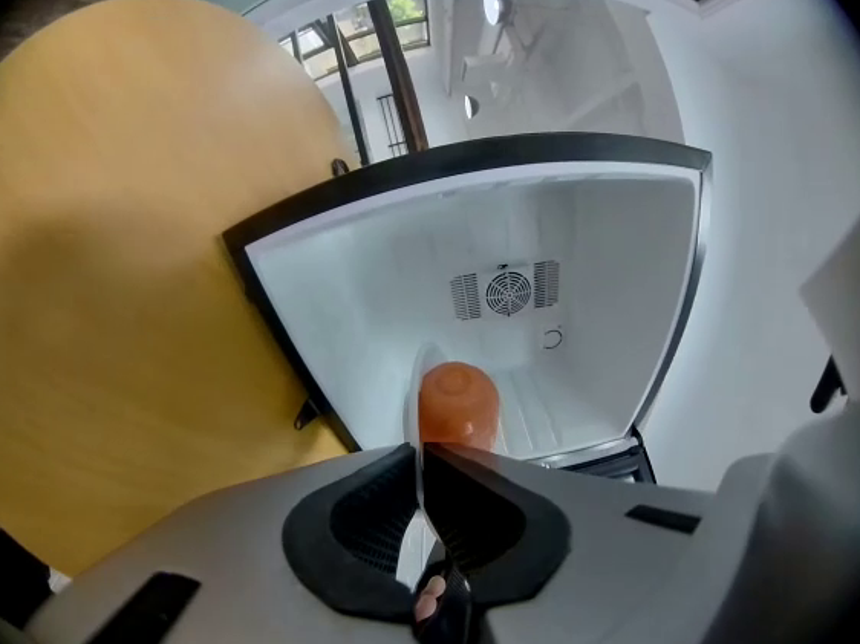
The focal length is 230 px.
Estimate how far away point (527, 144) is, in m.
0.120
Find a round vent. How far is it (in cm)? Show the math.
Position in the image: (510, 292)
Endpoints: (493, 309), (525, 276)
Size in the image = √((525 − 493)² + (309 − 276)²) = 46 px
Actual size ≈ 8.2 cm
Depth = focal length × actual size ÷ size in the image = 230 × 8.2 ÷ 46 = 41.0 cm
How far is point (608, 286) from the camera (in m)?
0.287
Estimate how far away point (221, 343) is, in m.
0.177
